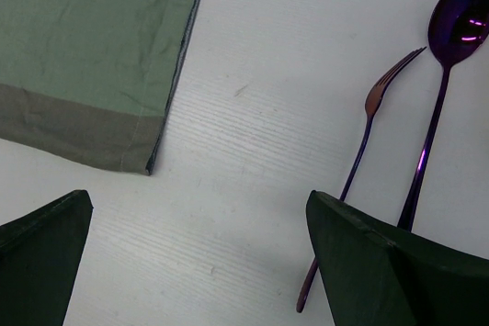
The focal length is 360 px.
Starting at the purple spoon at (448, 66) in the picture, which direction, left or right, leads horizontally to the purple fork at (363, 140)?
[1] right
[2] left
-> [2] left
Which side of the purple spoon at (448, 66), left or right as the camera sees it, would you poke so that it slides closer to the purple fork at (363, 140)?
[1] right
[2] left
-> [1] right
